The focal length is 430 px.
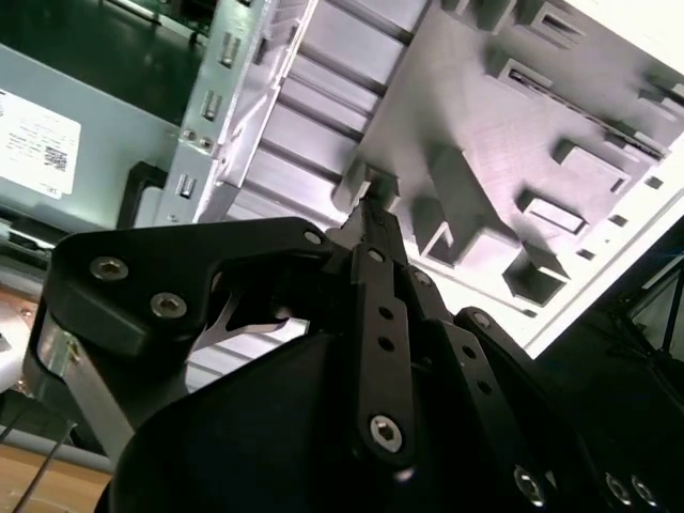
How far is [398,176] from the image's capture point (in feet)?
1.13

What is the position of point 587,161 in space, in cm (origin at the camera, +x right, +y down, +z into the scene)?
(18.9, -7.0, 32.1)

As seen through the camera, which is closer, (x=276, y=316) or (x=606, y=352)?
(x=276, y=316)

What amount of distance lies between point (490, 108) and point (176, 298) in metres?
0.30

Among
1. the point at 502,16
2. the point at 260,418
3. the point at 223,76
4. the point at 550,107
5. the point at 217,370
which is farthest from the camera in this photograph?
the point at 217,370

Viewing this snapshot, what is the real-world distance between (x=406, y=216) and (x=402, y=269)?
9.38 inches

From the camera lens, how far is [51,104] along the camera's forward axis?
17.9cm

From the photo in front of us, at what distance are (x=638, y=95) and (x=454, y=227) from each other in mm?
186

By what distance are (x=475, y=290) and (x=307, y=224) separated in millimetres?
323

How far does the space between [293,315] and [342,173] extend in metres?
0.25

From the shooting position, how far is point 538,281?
37.9 centimetres

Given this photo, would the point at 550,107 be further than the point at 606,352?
No

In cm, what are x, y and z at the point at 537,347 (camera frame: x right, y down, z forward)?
(20.8, 10.1, 44.6)

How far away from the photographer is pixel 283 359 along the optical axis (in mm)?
81

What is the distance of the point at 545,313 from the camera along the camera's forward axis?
423 millimetres

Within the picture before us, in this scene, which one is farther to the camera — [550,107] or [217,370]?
[217,370]

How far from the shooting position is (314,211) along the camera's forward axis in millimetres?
373

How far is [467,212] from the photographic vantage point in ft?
0.81

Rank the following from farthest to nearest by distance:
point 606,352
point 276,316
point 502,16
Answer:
point 606,352 → point 502,16 → point 276,316

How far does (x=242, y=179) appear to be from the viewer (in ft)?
1.15

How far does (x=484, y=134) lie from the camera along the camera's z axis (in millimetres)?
324

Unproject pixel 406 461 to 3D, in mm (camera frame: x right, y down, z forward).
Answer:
(10, 32, 64)
